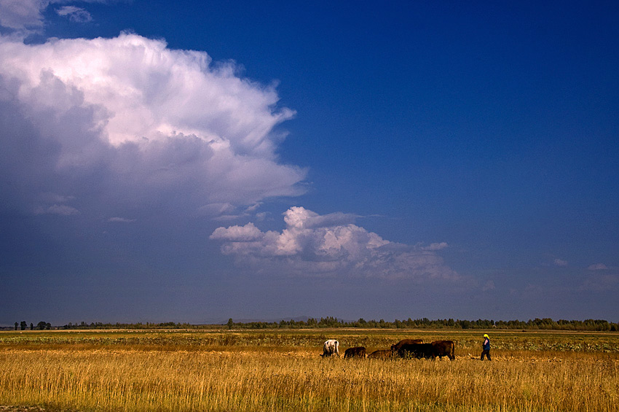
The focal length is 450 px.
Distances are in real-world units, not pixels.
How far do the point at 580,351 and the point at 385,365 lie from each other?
99.1 ft

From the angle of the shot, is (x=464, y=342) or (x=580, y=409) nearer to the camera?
(x=580, y=409)

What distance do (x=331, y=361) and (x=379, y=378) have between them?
6.64m

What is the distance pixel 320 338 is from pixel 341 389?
152 ft

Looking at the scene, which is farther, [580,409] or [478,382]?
[478,382]

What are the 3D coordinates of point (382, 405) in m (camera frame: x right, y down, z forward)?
(2.05, 5.57, 12.48)

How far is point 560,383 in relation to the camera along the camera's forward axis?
48.7 feet

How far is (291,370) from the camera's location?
17.4 m

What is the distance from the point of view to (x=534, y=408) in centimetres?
1220

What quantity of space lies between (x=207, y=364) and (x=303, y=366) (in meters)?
4.09

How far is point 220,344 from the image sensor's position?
159ft

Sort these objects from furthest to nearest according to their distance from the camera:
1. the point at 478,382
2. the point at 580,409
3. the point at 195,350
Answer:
the point at 195,350 → the point at 478,382 → the point at 580,409

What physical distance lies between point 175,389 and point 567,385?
12684mm

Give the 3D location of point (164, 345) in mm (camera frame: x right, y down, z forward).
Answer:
(-14639, 14015, 44875)

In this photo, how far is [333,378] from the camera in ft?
49.6

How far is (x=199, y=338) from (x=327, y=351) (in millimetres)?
33815

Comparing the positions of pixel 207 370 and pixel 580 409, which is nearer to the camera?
pixel 580 409

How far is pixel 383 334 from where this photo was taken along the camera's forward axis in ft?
250

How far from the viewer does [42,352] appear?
32.7m

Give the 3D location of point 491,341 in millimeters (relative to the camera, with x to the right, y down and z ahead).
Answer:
(23280, 17355, 57062)

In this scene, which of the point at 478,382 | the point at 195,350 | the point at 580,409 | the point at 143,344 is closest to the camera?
the point at 580,409

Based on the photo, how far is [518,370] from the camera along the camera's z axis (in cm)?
1780

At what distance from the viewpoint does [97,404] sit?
43.5ft
